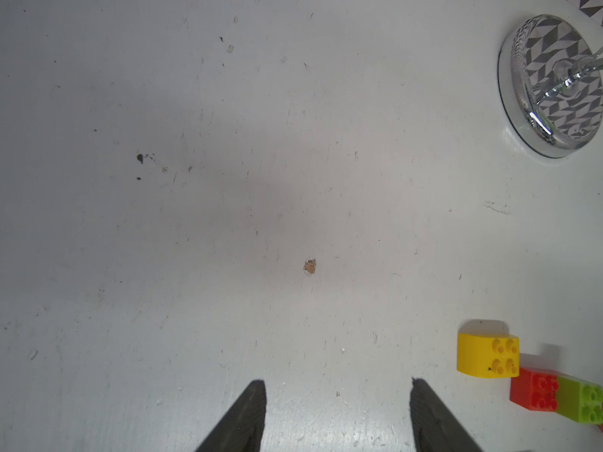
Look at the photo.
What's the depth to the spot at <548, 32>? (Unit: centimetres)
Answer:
about 27.2 cm
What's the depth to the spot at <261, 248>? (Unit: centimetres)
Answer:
about 19.0 cm
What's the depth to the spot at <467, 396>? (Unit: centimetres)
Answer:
about 21.1 cm
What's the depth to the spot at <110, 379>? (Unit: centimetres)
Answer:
about 15.9 cm
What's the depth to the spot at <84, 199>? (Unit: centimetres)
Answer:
about 17.1 cm
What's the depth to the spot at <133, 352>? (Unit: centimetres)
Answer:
about 16.4 cm
